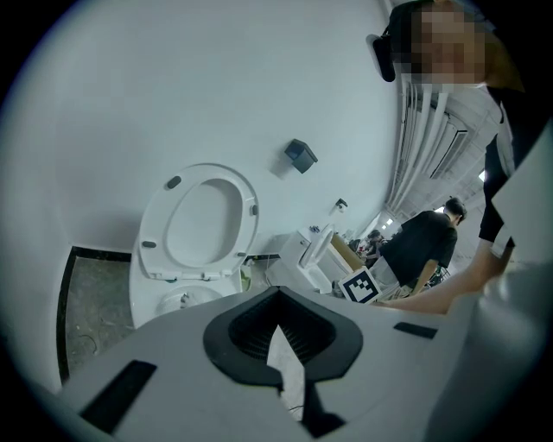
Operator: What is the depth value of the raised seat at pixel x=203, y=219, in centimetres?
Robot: 39.3 centimetres
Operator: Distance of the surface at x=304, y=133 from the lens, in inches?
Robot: 28.5 inches
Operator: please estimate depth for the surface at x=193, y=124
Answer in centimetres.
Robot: 41.5 centimetres
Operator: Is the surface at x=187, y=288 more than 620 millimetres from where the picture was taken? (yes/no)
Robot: No
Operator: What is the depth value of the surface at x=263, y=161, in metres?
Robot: 0.717 metres
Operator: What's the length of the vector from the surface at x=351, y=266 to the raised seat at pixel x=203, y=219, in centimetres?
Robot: 239.3 centimetres
